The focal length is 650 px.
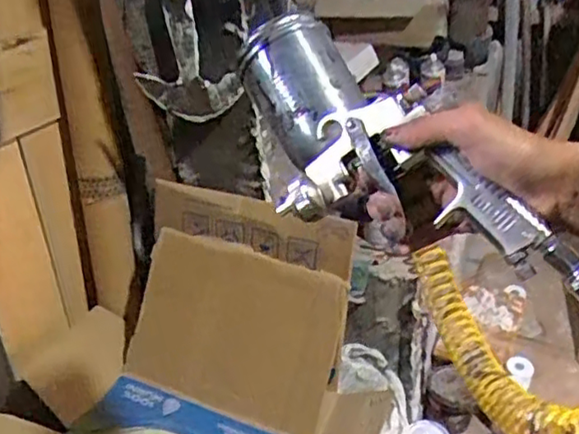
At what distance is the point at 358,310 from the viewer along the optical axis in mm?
1353

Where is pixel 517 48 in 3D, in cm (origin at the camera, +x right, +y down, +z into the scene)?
(73.4, -54.1, 212.0)

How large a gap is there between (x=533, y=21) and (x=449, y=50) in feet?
1.31

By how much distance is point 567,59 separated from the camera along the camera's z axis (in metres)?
2.18

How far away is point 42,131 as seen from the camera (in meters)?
1.12

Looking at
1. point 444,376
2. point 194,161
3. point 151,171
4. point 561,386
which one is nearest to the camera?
point 194,161

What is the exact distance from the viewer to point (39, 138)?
113.0cm

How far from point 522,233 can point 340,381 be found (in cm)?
76.0

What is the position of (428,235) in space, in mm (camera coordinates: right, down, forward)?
(92, 12, 433)

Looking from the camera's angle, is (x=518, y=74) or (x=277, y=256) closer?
(x=277, y=256)

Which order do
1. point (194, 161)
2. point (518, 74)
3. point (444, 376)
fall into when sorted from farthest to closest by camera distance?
1. point (518, 74)
2. point (444, 376)
3. point (194, 161)

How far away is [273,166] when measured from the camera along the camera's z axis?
39.84 inches

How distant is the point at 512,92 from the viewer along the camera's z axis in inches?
82.85

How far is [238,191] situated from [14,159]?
0.41 meters

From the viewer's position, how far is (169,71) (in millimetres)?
1137

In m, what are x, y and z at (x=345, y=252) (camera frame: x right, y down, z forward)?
(0.086, 0.055, 0.995)

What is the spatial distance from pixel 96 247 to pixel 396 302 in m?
0.62

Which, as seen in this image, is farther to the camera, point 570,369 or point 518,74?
point 518,74

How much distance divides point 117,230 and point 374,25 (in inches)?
41.13

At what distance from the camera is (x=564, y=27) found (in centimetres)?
215.6

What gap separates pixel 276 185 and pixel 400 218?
0.61 meters

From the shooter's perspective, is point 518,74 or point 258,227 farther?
point 518,74

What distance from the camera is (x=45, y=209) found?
1232mm
